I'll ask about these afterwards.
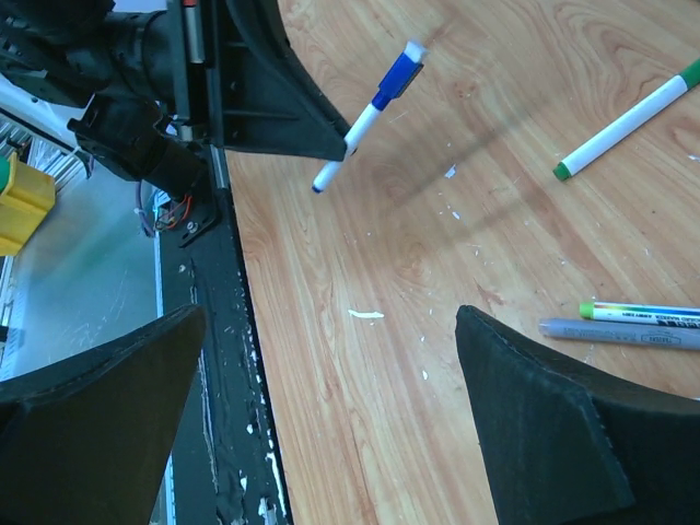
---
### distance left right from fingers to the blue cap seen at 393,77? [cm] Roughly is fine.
3 to the right

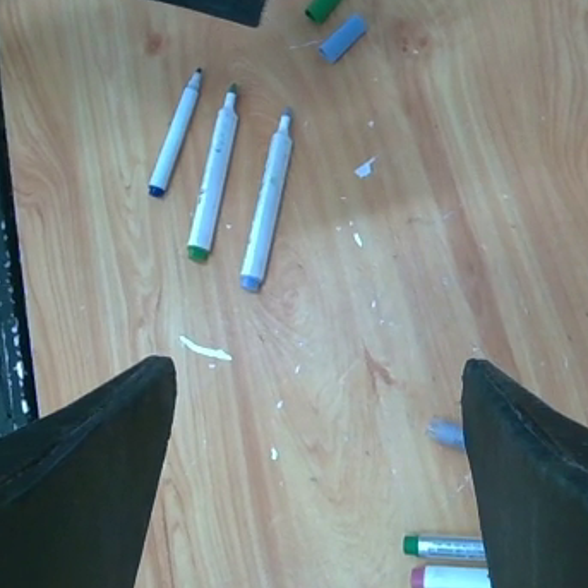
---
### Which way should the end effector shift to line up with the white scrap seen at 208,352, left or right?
left

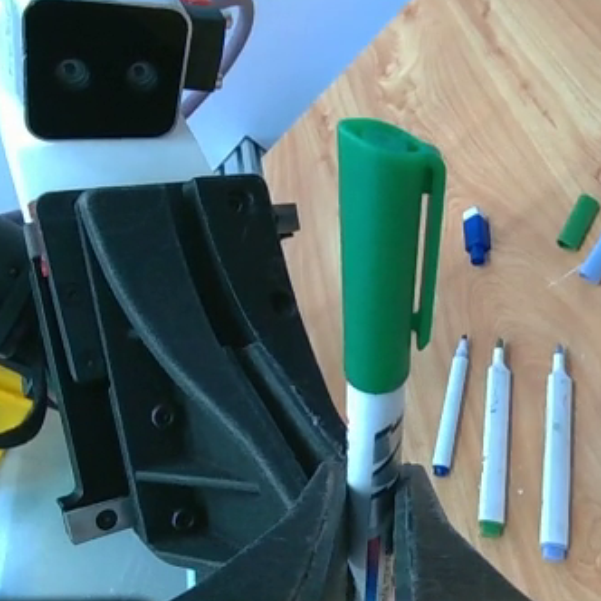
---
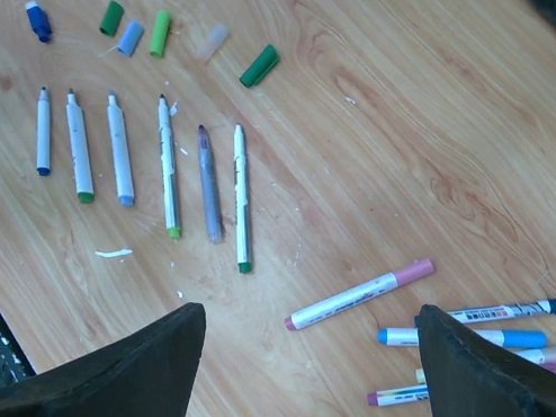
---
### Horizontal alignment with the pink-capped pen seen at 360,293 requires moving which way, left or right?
right

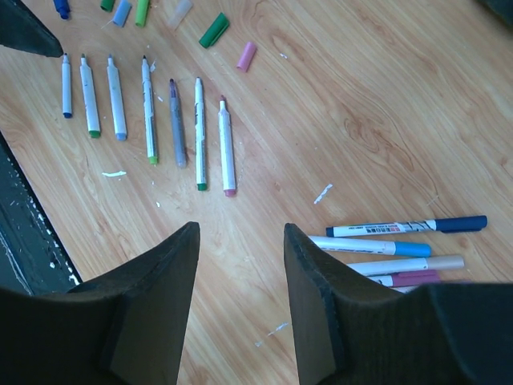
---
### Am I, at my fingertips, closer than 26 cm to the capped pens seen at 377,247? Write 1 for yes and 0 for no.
1

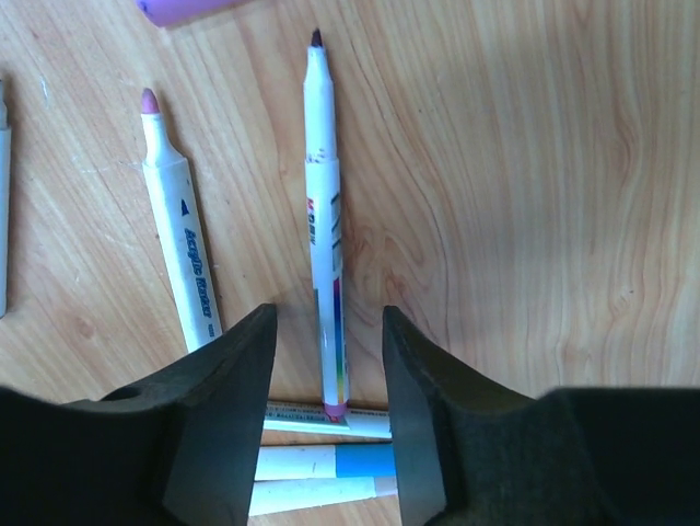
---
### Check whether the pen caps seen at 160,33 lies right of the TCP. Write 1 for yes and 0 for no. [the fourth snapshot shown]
0

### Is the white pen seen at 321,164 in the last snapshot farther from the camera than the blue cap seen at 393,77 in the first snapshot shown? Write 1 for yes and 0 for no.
0

